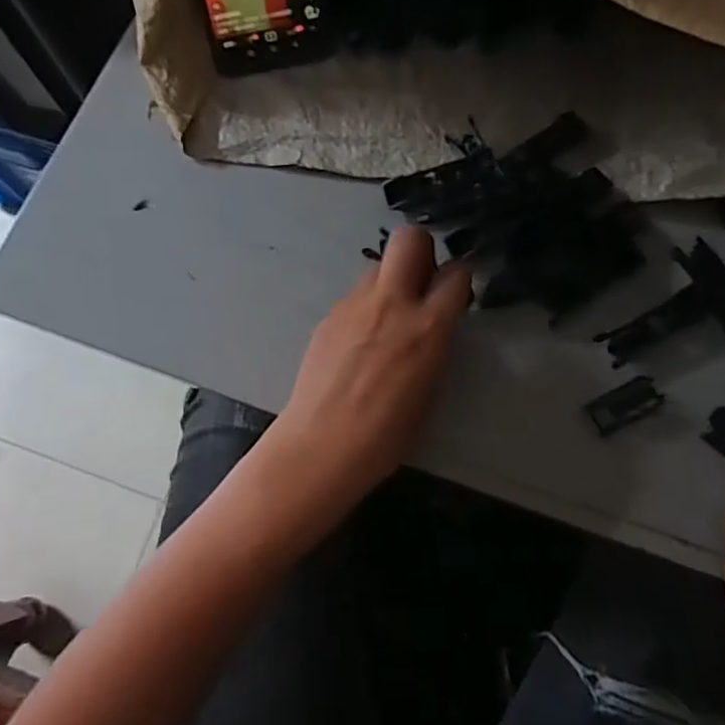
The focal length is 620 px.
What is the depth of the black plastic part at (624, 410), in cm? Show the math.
Edges: (591, 422), (657, 389)
True size ≈ 3.9 cm
Size in pixels = √((657 − 591)² + (422 − 389)²) = 74 px
Depth = focal length × true size / size in pixels = 620 × 3.9 / 74 = 32.7 cm
